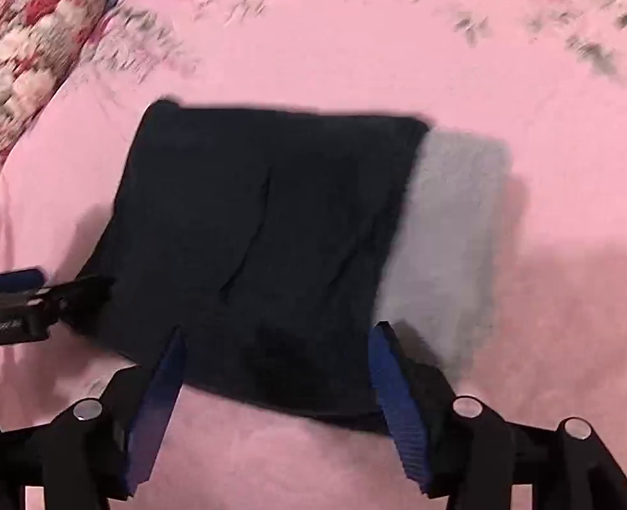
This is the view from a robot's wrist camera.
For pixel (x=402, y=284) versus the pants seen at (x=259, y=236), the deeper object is the pants seen at (x=259, y=236).
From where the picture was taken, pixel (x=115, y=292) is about 0.216 m away.
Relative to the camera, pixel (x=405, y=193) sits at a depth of 0.156 m.
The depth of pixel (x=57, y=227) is 0.319 m.
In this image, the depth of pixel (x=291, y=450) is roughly 0.168 m.
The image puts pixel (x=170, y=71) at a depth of 0.364 m.
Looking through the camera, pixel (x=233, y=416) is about 0.185 m away.
